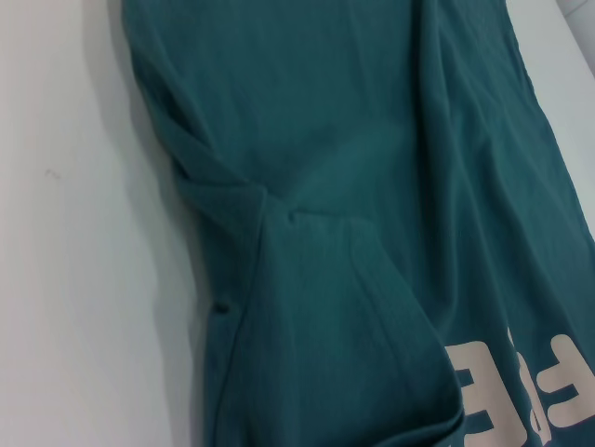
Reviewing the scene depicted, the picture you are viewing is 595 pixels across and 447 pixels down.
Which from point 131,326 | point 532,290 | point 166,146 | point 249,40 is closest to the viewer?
point 131,326

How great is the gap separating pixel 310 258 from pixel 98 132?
0.091m

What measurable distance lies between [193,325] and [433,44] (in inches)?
11.52

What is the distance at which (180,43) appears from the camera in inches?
9.31

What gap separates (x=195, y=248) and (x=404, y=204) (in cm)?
14.3

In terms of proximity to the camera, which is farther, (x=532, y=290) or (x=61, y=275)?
(x=532, y=290)

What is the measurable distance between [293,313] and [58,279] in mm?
79

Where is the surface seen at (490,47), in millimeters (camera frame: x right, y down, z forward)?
(186, -169, 536)

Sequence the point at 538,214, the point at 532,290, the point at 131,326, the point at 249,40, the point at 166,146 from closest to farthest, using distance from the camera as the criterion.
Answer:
the point at 131,326
the point at 166,146
the point at 249,40
the point at 532,290
the point at 538,214

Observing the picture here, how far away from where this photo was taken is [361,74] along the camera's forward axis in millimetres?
346

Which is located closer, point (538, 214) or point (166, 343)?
point (166, 343)

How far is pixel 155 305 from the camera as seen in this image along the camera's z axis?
0.620 ft

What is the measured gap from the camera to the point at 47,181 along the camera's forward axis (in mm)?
182

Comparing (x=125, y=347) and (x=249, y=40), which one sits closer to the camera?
(x=125, y=347)

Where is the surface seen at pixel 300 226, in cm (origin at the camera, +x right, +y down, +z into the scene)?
(0.4, 0.0, 22.2)

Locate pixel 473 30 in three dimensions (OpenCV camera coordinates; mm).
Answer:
(166, -180, 521)

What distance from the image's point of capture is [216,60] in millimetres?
251

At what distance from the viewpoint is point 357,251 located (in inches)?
9.75

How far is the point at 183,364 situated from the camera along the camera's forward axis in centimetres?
18.6

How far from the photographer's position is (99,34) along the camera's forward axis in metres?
0.224

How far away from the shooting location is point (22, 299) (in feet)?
0.531

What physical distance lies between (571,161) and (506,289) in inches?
11.48

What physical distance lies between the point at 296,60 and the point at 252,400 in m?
0.193
